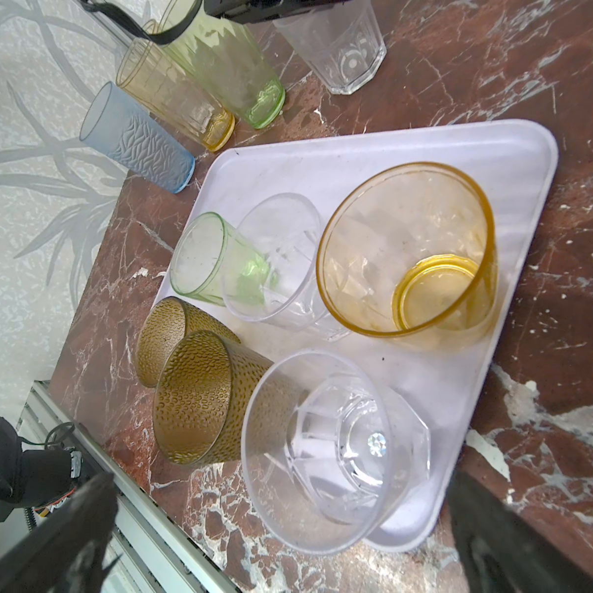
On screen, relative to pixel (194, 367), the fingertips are lower.
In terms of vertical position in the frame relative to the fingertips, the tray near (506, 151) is further up.
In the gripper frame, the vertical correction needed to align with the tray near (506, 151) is 70 mm up.
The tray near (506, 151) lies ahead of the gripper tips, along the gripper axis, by 182 mm.
